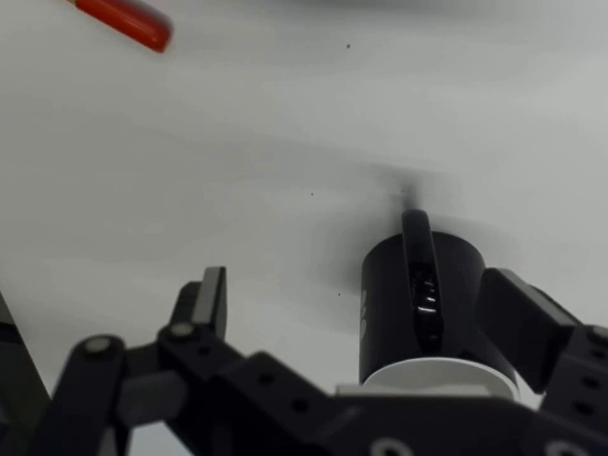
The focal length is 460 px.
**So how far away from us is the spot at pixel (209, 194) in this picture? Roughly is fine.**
approx. 13 in

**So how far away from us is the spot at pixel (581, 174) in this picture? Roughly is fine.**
approx. 11 in

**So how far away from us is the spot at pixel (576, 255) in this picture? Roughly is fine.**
approx. 13 in

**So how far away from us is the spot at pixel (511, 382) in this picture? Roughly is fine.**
approx. 10 in

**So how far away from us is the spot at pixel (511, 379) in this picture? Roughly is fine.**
approx. 10 in

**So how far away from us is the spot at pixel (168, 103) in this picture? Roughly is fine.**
approx. 11 in

